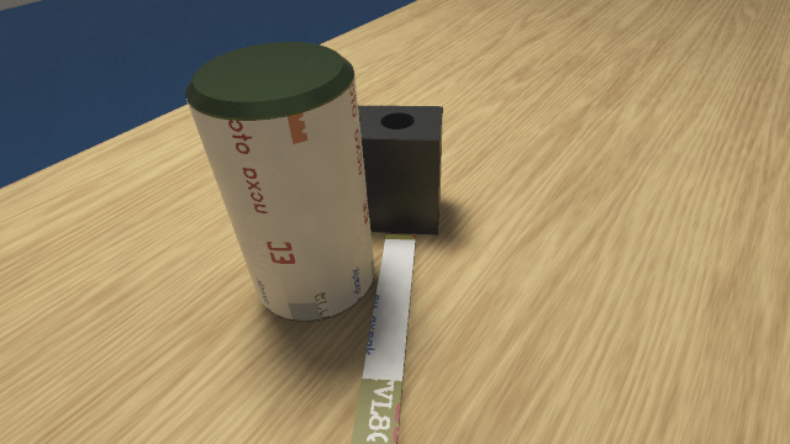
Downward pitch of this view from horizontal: 41 degrees
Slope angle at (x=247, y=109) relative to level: 45 degrees
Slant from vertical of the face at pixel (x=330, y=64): 90 degrees
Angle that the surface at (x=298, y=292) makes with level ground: 90 degrees
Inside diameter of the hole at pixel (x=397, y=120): 19 mm
